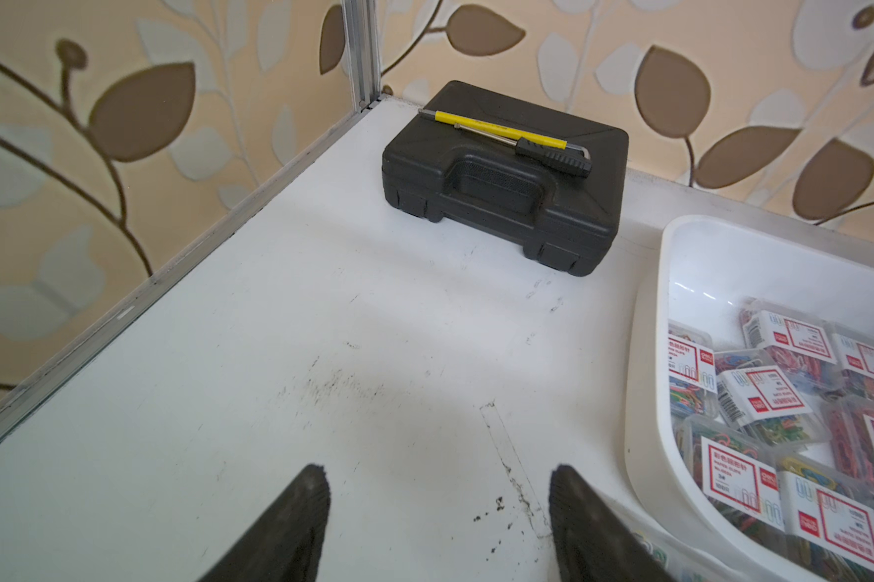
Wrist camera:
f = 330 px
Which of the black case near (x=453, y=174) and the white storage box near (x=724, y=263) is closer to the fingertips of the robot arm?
the black case

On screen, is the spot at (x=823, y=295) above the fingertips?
yes

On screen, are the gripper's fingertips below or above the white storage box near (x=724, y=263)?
below

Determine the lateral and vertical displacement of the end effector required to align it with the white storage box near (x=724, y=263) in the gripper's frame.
25.4 cm right and 2.1 cm down

